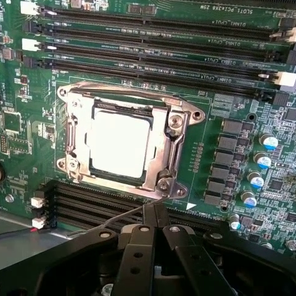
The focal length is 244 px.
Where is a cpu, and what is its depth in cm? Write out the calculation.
Location: (120, 144)
Edge pixels: (87, 138), (146, 149)
Size in pixels = √((146 − 87)² + (149 − 138)²) = 60 px
True size ≈ 4.3 cm
Depth = focal length × true size ÷ size in pixels = 244 × 4.3 ÷ 60 = 17.5 cm
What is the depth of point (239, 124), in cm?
14.5
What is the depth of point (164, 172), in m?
0.17
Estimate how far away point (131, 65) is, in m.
0.15
